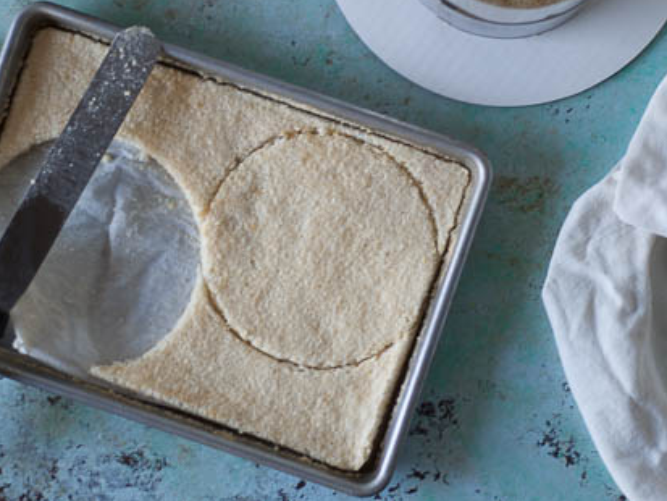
In camera coordinates, the metal baking sheet pan located at (31, 372) has a depth of 82.6 cm.
Seen from the camera, the pale dough in pan located at (201, 172) lies at a depth of 84.2 cm.
The pale dough in pan located at (201, 172) and point (354, 143) are 10.3 cm apart.
As far as I can tell, the cut circle in dough located at (318, 249) is 83.7 cm from the camera.
Point (593, 36) appears at a camera distance of 87.3 cm.
The distance from the camera to point (320, 366) is 83.8 cm.
